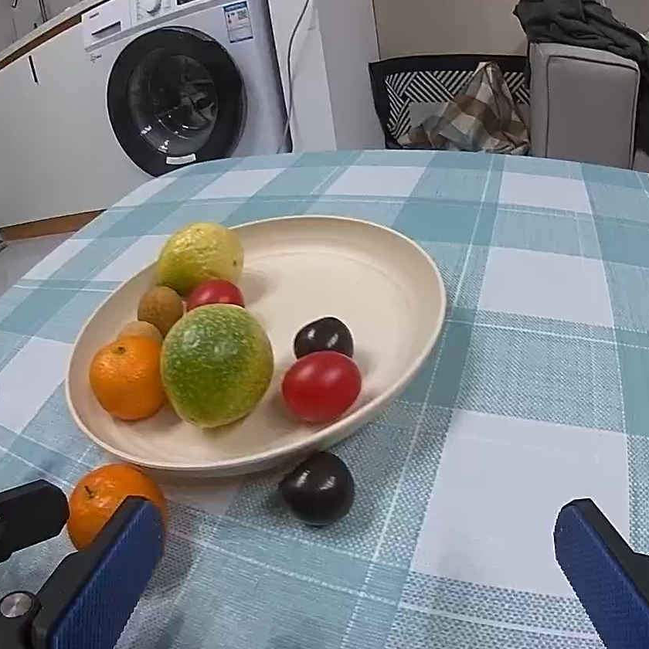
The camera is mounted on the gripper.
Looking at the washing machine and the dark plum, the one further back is the washing machine.
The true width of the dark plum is 25 mm.
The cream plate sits 272 mm from the camera.
